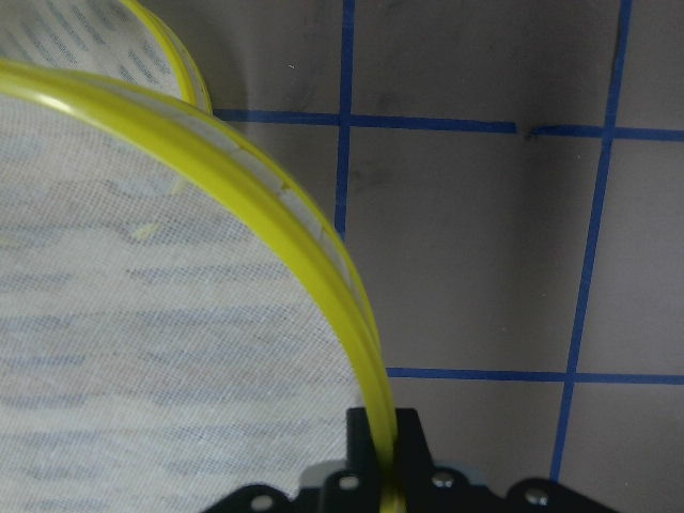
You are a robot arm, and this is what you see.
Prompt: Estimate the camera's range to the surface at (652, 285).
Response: 47.5 cm.

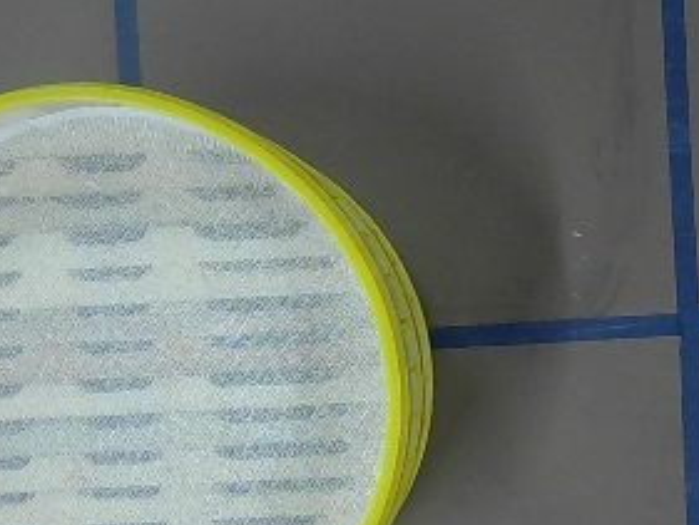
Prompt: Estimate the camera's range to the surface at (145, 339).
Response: 44.5 cm.

